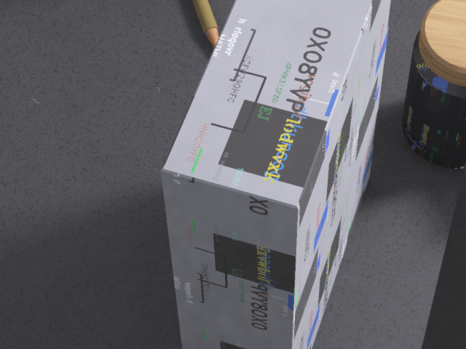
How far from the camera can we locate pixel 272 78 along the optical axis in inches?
21.82

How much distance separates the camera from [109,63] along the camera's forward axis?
829 mm

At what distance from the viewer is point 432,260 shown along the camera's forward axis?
2.461 feet

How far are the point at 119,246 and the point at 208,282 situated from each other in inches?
6.57

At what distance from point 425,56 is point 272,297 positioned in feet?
0.634

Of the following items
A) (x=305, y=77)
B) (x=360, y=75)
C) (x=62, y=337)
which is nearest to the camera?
(x=305, y=77)

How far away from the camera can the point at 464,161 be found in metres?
0.769

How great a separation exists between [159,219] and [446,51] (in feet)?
0.626

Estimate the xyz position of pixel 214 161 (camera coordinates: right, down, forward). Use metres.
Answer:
(-0.007, -0.005, 0.533)

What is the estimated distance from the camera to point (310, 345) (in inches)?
27.99

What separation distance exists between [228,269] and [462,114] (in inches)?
8.19

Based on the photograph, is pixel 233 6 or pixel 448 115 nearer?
pixel 233 6

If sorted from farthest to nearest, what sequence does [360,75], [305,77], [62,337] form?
[62,337]
[360,75]
[305,77]

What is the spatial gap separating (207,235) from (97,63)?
0.292 meters

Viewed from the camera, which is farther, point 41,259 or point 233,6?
point 41,259

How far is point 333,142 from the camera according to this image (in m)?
0.574

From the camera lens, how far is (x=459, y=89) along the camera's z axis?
0.716 m

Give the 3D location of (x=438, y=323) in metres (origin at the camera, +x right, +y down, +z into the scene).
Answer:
(0.080, 0.058, 0.517)

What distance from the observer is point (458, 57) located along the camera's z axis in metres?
0.706

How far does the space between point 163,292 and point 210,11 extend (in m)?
0.197

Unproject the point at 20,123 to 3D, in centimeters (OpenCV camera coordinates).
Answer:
(-12.9, -3.1, 80.6)

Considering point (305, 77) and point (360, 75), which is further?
point (360, 75)

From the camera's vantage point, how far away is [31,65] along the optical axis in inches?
32.66
